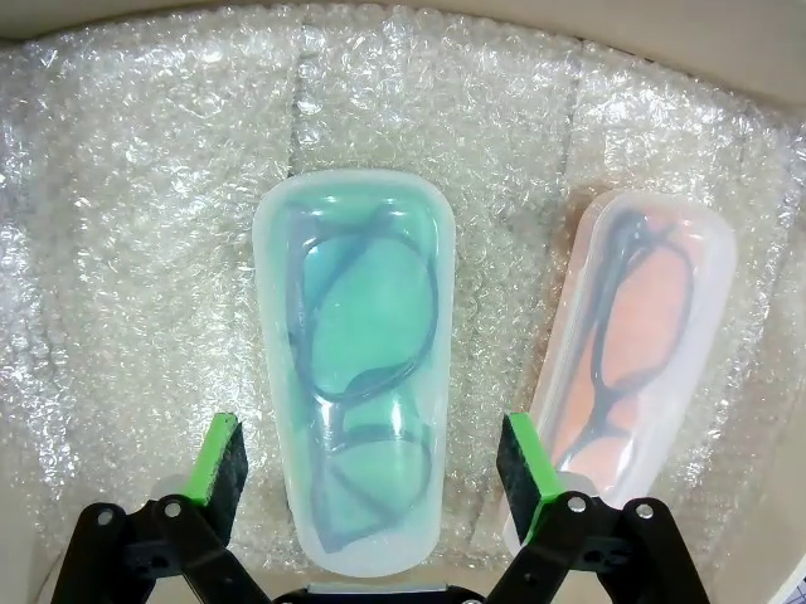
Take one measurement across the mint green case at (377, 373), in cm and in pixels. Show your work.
Physical size: about 6.4 cm
Edges: (268, 373), (448, 373)
Apparent size = 448 - 268 = 180 px
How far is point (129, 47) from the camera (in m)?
0.112
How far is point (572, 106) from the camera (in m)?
0.134
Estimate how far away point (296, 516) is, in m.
0.179
